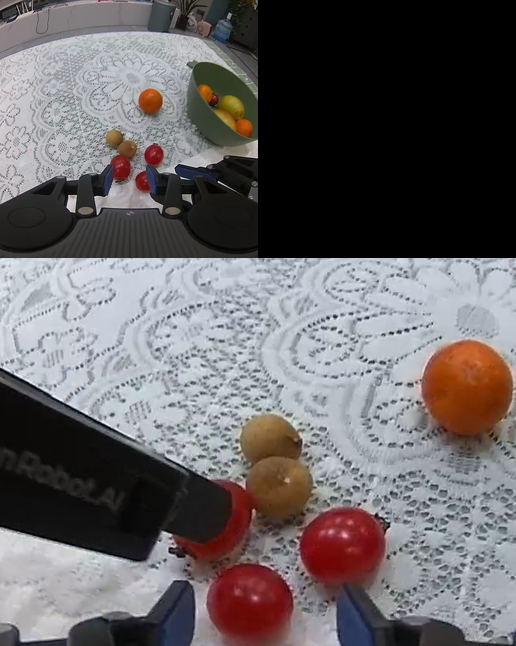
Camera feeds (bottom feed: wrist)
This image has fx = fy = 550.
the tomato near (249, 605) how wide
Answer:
1.3 inches
